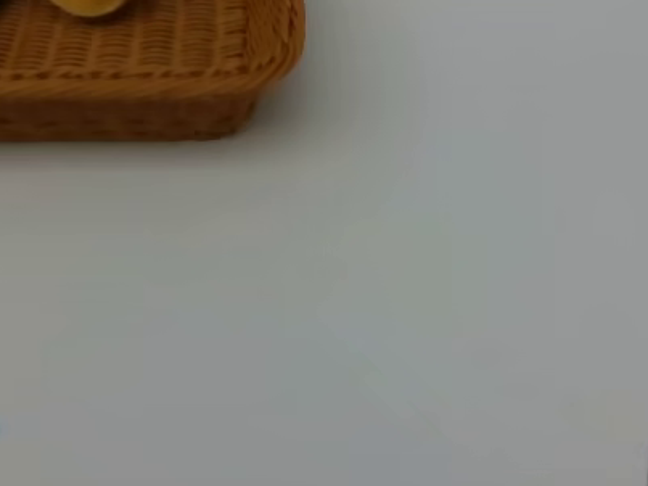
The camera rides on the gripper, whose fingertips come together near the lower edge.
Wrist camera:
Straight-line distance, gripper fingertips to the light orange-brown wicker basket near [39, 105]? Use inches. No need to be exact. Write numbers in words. sixteen inches
